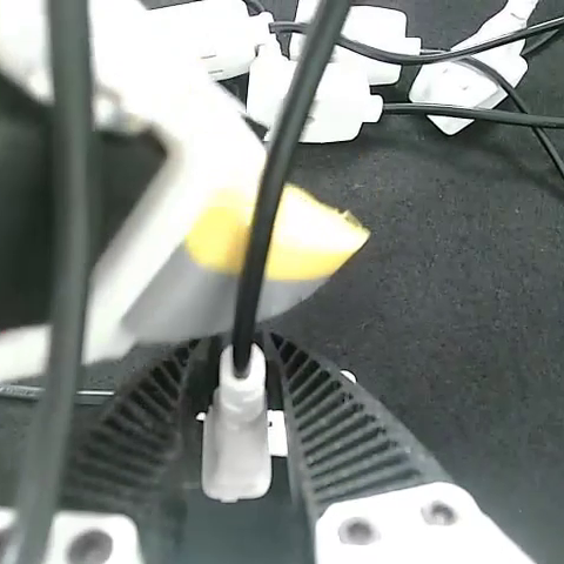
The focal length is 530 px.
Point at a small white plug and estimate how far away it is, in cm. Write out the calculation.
Location: (237, 470)
Edges: (205, 424), (267, 424)
Apparent size = 267 - 205 = 62 px
Physical size ≈ 1.4 cm
Distance from the camera = focal length · physical size / apparent size = 530 · 1.4 / 62 = 12.0 cm
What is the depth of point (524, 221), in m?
0.23
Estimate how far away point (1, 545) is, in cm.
7.0
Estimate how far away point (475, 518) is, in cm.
7.3
